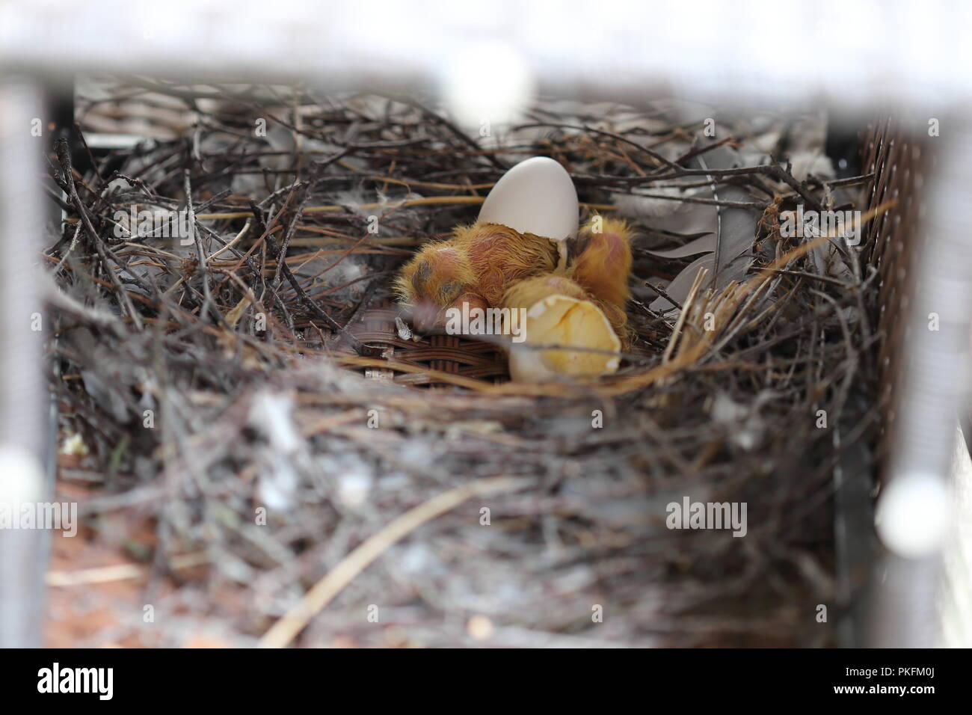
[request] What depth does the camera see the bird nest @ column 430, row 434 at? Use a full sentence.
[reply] The z-distance from the camera to the bird nest @ column 430, row 434 is 33.8 cm.
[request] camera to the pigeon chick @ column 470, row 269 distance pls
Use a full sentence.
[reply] In camera coordinates, the pigeon chick @ column 470, row 269 has a depth of 41.0 cm.
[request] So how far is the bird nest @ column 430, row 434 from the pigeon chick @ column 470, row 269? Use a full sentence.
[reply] The bird nest @ column 430, row 434 and the pigeon chick @ column 470, row 269 sit about 8.7 cm from each other.
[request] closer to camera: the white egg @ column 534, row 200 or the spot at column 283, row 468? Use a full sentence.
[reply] In the depth comparison of the white egg @ column 534, row 200 and the spot at column 283, row 468, the closer one is the spot at column 283, row 468.
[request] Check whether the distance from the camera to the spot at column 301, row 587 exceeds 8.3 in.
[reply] Yes
